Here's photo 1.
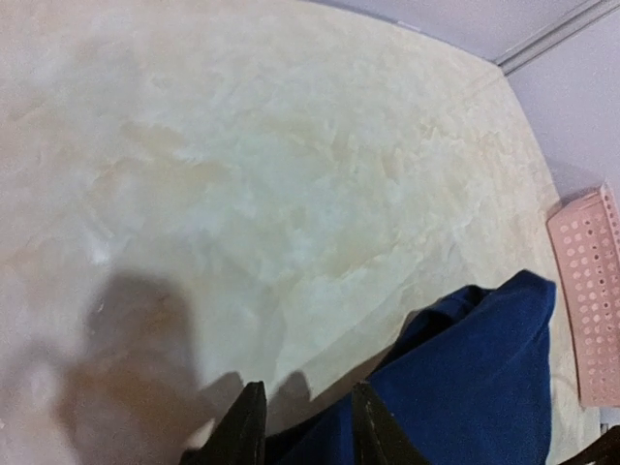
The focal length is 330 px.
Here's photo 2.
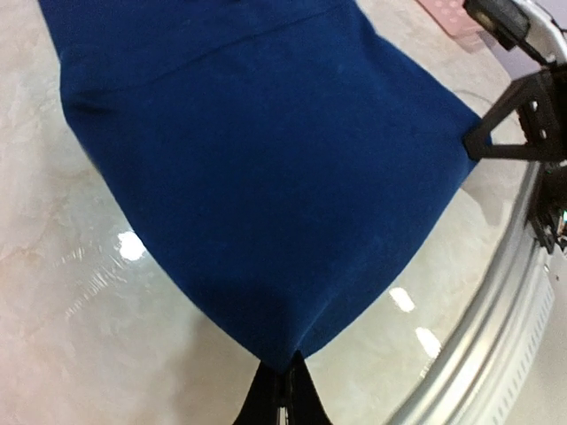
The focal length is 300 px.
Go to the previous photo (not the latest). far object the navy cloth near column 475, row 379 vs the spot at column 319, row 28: the spot at column 319, row 28
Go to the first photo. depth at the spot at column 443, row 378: 12.7 centimeters
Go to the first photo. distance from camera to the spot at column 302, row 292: 14.1 centimeters
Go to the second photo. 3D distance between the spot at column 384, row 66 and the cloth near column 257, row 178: 15.3 centimeters
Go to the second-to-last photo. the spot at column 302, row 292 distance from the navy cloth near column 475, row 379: 9.4 centimeters
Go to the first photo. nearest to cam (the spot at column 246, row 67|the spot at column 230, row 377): the spot at column 230, row 377
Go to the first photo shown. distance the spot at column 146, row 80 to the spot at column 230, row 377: 13.2 centimeters
